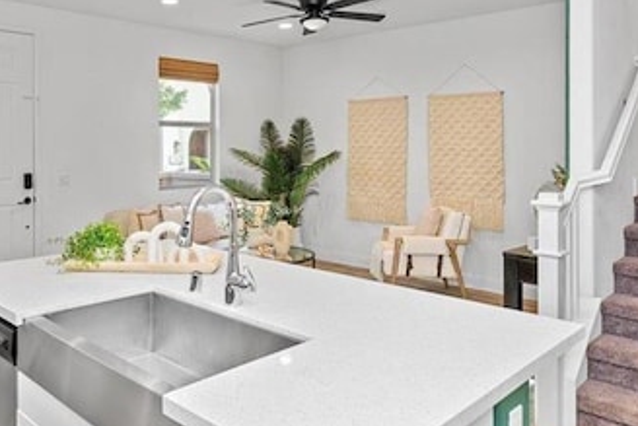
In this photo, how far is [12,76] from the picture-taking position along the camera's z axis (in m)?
4.77

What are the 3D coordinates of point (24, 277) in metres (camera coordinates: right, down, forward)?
(-1.11, 0.24, 2.19)

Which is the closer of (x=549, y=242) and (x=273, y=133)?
(x=549, y=242)

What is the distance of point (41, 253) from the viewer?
512 centimetres

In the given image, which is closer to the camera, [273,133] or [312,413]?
[312,413]

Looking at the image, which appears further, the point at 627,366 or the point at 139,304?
the point at 627,366

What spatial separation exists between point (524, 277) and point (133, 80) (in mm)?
3907

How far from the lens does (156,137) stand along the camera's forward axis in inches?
238

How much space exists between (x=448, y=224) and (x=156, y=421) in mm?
4527

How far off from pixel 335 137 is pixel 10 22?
371 centimetres

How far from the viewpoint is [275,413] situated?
47.2 inches

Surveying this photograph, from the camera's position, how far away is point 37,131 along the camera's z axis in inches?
197

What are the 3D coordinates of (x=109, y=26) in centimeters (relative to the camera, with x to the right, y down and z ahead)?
(-203, -180, 548)

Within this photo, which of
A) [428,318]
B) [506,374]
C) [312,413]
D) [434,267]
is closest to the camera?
[312,413]

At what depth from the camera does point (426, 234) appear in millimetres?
5692

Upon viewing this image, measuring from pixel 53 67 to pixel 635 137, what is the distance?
4.55 metres

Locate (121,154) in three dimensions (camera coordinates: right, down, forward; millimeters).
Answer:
(-1953, -574, 5722)

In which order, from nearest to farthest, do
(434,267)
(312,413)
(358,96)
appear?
(312,413) < (434,267) < (358,96)

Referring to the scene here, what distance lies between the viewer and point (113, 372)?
141 centimetres

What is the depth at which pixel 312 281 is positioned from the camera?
2277 millimetres

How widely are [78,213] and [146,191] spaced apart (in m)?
0.78

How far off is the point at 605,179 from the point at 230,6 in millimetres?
3349

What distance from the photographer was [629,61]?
12.8 feet
